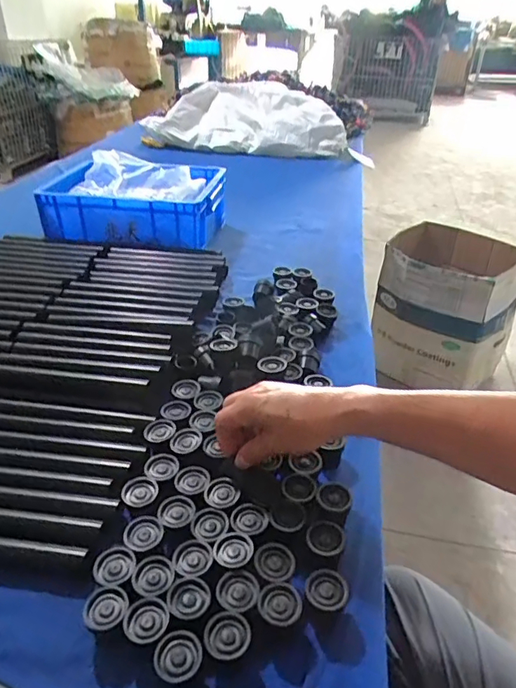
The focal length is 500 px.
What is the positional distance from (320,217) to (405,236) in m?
0.62

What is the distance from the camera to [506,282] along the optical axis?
4.698 ft

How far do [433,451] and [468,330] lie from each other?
1195 mm

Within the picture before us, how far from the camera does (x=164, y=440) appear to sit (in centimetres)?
55.9

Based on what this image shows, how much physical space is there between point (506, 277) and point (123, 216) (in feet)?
3.54

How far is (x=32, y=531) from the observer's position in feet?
1.56

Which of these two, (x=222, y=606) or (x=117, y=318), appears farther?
(x=117, y=318)

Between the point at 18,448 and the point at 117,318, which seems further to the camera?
the point at 117,318

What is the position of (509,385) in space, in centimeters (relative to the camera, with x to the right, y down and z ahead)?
(83.6, 13.8, 167.6)

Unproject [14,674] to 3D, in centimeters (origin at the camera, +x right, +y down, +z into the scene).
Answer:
(-19.0, 25.8, 39.4)

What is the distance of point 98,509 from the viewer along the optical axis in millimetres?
493

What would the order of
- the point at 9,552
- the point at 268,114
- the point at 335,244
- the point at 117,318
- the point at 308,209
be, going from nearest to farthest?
the point at 9,552 → the point at 117,318 → the point at 335,244 → the point at 308,209 → the point at 268,114

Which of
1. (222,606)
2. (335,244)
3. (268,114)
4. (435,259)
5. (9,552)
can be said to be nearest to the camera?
(222,606)

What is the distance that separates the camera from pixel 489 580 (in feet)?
3.84

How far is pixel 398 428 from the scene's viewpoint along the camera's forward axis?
443 millimetres

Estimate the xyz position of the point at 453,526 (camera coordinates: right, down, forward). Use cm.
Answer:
(50.2, 47.0, 129.5)

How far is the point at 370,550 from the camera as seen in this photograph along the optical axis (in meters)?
0.47

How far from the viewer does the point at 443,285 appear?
1.44m

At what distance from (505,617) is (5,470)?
1085 millimetres

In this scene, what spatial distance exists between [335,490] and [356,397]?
4.24 inches

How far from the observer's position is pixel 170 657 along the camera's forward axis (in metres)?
0.38

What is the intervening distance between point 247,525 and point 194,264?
0.52m

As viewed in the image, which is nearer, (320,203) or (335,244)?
(335,244)
